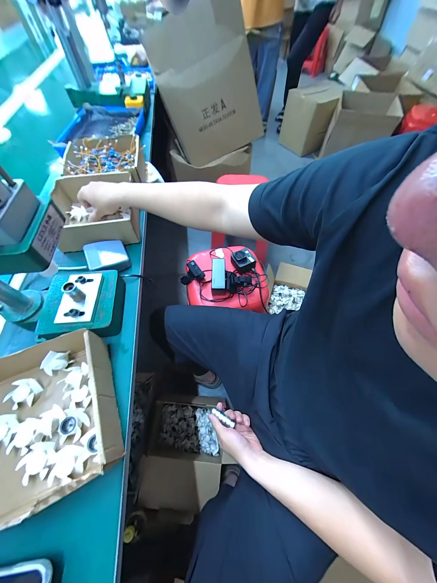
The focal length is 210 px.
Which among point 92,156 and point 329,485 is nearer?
point 329,485

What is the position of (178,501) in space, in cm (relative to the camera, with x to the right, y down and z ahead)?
(-13.5, 70.0, 69.2)

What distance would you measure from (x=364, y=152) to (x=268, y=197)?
0.403 ft

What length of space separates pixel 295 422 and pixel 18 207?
55.7 centimetres

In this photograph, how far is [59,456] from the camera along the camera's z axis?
0.295 m

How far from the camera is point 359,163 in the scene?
212mm

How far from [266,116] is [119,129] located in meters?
2.027

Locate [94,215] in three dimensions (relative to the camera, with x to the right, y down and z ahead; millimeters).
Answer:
(-303, -187, 508)

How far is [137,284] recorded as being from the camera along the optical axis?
1.560 ft

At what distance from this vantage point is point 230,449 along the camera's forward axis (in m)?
0.449

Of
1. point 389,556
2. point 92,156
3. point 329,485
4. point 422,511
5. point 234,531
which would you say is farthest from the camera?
point 92,156

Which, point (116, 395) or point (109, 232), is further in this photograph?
point (109, 232)

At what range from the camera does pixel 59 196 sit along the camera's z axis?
535mm

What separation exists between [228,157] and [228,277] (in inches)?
36.68

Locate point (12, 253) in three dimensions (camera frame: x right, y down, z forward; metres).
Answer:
(-0.214, -0.039, 0.216)

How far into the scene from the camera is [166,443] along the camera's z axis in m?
0.872

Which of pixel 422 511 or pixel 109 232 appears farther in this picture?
pixel 109 232

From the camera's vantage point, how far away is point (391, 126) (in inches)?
61.43

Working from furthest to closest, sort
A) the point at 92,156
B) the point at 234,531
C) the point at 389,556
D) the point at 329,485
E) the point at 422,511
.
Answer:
the point at 92,156 > the point at 234,531 > the point at 329,485 > the point at 389,556 > the point at 422,511

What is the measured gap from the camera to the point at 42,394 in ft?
1.133

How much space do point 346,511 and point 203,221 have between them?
1.792ft

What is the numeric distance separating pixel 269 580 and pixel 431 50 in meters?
2.757

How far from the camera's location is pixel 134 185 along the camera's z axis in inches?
17.84
